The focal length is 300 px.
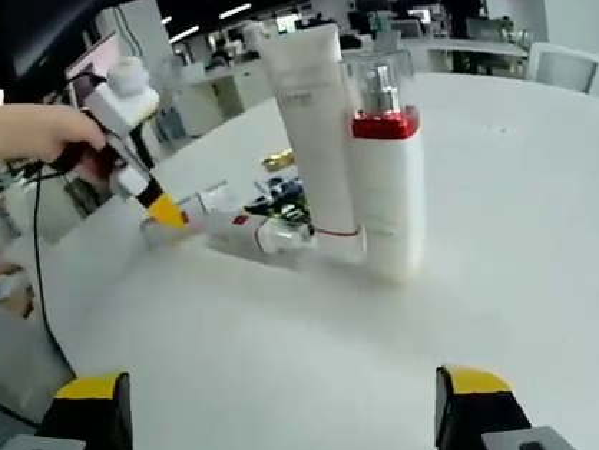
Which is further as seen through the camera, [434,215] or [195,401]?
[434,215]

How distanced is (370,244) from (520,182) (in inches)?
9.43

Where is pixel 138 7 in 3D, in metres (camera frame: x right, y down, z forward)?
(-2.317, -3.304, 3.194)

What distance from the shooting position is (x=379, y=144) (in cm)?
16.7

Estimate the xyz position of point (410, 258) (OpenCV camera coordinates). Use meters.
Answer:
(0.082, 0.024, 0.213)

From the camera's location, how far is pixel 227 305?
25.4 centimetres

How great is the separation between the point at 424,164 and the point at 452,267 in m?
0.19

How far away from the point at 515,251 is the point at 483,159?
0.604 feet

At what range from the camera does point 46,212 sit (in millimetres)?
1204

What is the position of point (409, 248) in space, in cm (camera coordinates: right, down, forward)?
(7.8, 1.6, 20.7)

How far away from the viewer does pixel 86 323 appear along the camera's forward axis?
0.27 meters

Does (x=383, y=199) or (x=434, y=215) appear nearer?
(x=383, y=199)

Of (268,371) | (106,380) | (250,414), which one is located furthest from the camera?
(268,371)

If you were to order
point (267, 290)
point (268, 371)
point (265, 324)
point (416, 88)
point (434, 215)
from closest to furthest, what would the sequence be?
point (268, 371), point (265, 324), point (267, 290), point (434, 215), point (416, 88)

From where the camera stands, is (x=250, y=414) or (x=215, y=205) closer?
(x=250, y=414)

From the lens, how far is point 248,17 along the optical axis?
4.29m

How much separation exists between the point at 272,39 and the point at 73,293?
39.3cm

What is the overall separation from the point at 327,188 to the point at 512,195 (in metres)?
0.23

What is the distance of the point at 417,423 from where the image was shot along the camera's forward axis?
13.9cm

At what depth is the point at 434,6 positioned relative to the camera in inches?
132.81

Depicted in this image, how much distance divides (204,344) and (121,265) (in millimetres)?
210

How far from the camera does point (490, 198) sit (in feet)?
0.94

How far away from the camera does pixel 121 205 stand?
1.756ft
